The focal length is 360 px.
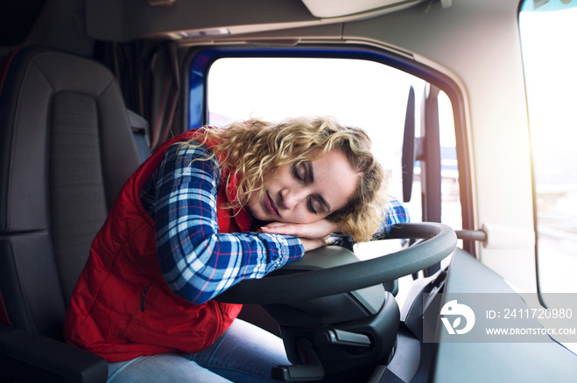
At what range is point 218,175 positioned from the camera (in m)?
0.80

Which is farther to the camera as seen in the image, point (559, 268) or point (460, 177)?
point (460, 177)

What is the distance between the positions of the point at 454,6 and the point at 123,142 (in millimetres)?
1334

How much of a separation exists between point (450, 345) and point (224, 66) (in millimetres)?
1812

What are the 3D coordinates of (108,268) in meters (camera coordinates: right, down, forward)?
(-0.43, 0.19, 0.86)

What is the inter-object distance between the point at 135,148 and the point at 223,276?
96 cm

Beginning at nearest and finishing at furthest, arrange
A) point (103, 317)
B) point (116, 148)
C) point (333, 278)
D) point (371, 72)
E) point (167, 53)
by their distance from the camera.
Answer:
point (333, 278)
point (103, 317)
point (116, 148)
point (371, 72)
point (167, 53)

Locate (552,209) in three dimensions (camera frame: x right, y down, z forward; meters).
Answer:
(0.87, 0.06, 1.19)

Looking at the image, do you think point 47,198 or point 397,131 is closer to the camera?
point 47,198

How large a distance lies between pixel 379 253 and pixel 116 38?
186 cm

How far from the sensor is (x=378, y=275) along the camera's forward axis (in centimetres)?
54

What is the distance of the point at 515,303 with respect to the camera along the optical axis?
97 centimetres

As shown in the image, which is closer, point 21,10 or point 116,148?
point 116,148

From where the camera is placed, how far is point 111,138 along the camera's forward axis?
1331 millimetres

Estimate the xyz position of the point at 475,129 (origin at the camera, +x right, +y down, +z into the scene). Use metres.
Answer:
(0.68, -0.23, 1.31)

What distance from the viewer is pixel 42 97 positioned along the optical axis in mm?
1060

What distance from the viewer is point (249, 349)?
109 centimetres

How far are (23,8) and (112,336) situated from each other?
2222 millimetres

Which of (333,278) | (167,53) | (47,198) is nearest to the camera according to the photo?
(333,278)

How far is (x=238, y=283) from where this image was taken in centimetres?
57

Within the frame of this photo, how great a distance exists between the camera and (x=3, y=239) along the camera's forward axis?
2.94ft

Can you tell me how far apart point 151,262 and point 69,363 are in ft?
0.86

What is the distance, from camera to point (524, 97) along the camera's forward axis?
124cm
